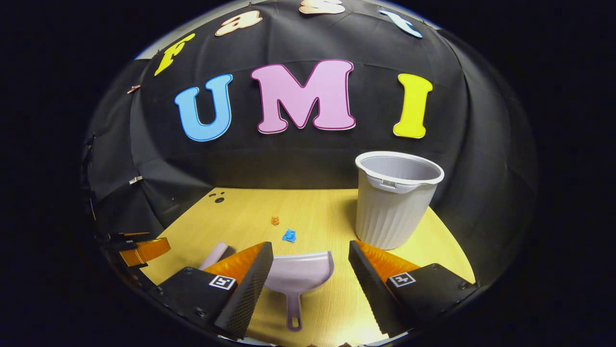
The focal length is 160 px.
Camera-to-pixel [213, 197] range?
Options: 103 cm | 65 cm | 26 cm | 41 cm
65 cm
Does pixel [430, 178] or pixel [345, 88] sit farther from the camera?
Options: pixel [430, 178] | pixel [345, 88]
pixel [345, 88]
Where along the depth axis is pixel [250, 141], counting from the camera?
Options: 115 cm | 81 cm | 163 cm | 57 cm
57 cm
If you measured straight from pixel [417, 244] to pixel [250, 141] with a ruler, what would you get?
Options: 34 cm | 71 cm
71 cm
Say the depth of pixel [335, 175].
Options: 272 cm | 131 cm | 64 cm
64 cm
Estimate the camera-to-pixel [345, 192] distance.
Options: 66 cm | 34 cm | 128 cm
66 cm
